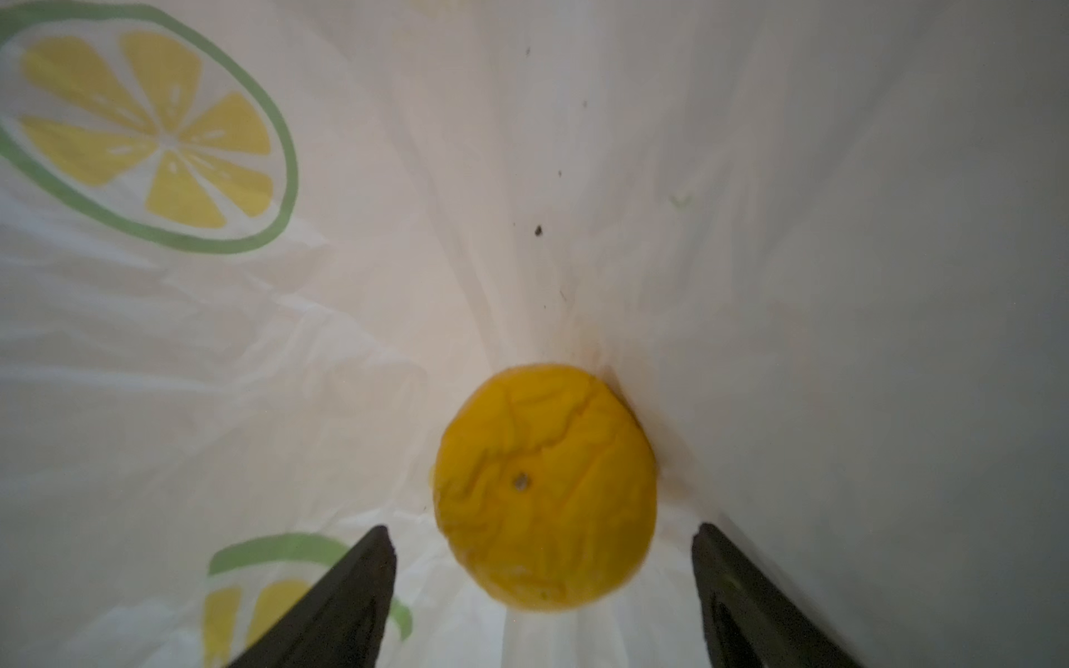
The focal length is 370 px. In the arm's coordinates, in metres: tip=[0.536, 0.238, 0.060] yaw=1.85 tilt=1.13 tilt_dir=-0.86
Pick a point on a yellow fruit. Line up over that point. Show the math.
Yellow fruit: at (543, 486)
Going straight down, the gripper lands at: (542, 538)
Error right in the image ≈ -0.006 m
Error up in the image ≈ 0.015 m
Image right, in the arm's axes = (cos(yaw), sin(yaw)) = (cos(1.85), sin(1.85)) = (-0.276, 0.961)
Image up, in the arm's axes = (-sin(yaw), cos(yaw)) = (-0.961, -0.276)
Move = error right * image right + error up * image up = -0.006 * (-0.276, 0.961) + 0.015 * (-0.961, -0.276) = (-0.013, -0.010) m
Target = tip + move = (0.536, 0.238) + (-0.013, -0.010) = (0.523, 0.228) m
Distance to move = sqrt((-0.013)^2 + (-0.010)^2) = 0.016 m
Lined up before moving (within 0.02 m)? 0.016 < 0.02, so yes
